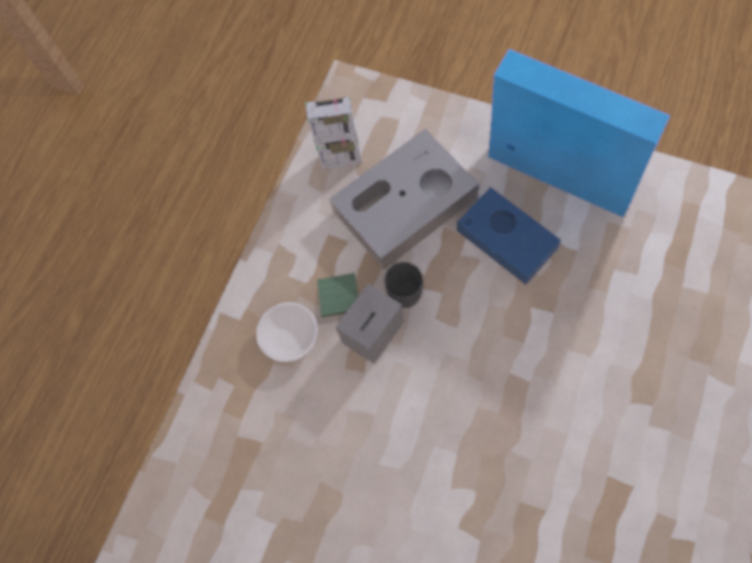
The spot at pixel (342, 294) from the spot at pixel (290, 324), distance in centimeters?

8.1

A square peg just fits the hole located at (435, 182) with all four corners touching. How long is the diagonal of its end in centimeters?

4.6

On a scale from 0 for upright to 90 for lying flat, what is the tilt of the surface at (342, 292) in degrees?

80

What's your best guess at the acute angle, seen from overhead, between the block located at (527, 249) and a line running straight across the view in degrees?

43

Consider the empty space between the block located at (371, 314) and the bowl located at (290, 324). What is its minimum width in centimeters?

3.0

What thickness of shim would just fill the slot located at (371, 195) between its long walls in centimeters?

2.6

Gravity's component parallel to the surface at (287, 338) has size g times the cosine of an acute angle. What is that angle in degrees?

90

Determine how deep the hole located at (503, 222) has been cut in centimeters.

1.5

